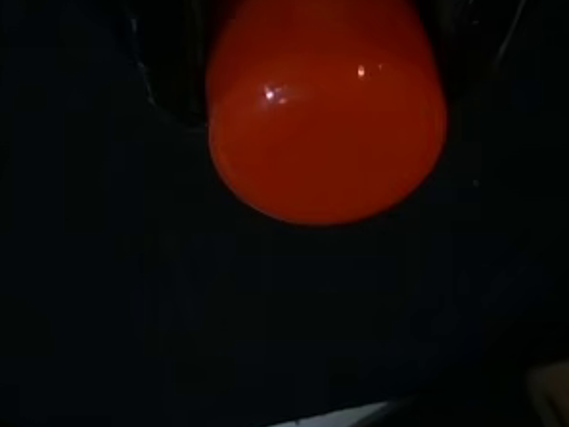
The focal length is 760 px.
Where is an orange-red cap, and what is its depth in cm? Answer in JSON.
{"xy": [322, 83], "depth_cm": 6.9}
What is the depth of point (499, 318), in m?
0.634
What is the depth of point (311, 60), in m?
0.069
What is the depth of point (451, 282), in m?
0.639
